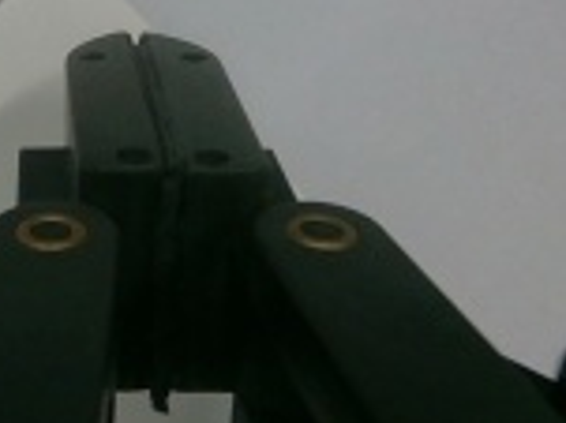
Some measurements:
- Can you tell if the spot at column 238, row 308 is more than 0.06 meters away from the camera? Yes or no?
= Yes.
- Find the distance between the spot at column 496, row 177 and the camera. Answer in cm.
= 15.8
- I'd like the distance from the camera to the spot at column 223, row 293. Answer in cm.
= 8.3
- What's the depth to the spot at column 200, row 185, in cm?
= 8.0
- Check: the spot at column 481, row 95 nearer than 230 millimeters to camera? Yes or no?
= Yes.
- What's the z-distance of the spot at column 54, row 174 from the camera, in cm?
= 8.7
